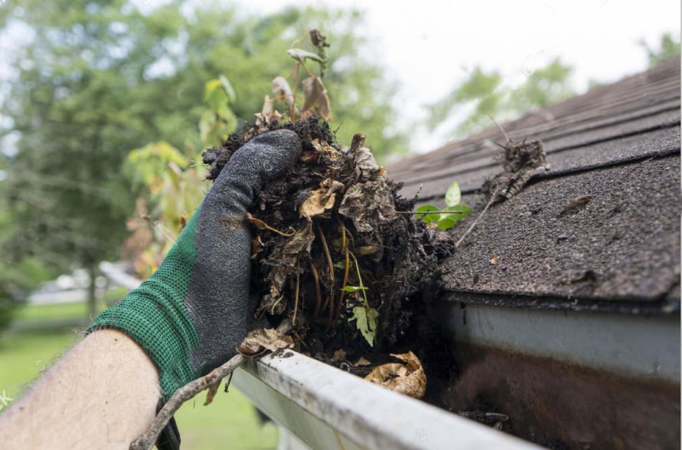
Do you know how wide the clump of wet leaves near [337, 237] is? Use centimetres. Roughly is fine.
Answer:
15 cm
What size is the clump of wet leaves near [337, 237] along its longest edge? Use centimetres. Roughly is fine.
Answer:
24 cm
Give the depth of the clump of wet leaves near [337, 237] relative to the camera. Use centimetres. Roughly is fine.
Answer:
44 cm
I'd like the distance from the camera to the work glove near [204, 273]. Use centimetres. Roughly is fine.
Answer:
43 cm
